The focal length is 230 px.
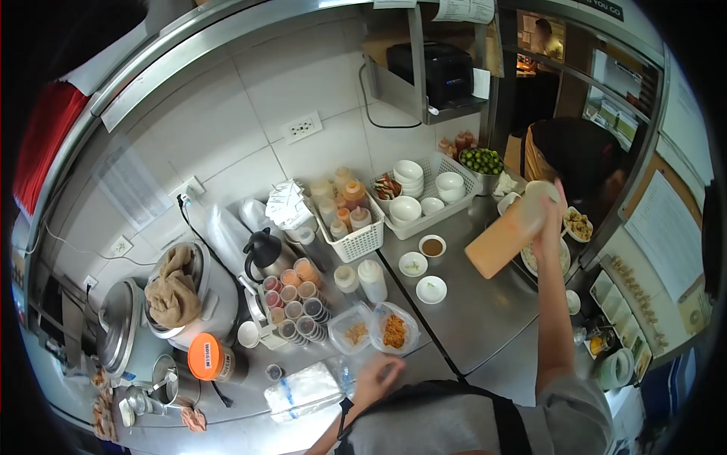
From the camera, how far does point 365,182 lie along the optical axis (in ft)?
2.833

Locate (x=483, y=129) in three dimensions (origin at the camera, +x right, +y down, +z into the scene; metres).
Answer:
(0.488, -0.447, 0.798)

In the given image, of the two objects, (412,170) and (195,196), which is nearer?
(195,196)

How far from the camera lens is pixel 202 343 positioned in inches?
19.91

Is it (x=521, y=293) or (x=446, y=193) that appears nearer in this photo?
(x=521, y=293)

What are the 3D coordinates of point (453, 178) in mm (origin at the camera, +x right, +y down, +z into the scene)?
(331, -222, 813)

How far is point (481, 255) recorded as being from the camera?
36.5cm

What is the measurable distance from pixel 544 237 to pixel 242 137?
76.2 centimetres

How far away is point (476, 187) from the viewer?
794mm

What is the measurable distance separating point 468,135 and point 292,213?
0.813 metres

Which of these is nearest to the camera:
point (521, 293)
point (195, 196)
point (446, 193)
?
point (195, 196)

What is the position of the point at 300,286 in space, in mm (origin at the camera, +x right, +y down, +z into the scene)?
(-179, 134, 616)

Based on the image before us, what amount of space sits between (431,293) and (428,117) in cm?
46.9

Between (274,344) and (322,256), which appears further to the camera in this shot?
(322,256)

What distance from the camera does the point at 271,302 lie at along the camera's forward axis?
0.623m

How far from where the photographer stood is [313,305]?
0.578m

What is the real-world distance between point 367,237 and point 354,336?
29.5cm

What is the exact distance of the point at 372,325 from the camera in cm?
56.0

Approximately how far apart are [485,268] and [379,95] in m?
0.557

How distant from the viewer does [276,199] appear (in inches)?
26.75

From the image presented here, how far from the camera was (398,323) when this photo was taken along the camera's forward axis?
589mm

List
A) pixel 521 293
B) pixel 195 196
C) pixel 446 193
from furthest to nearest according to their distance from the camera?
1. pixel 446 193
2. pixel 521 293
3. pixel 195 196

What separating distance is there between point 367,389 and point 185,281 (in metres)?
0.547
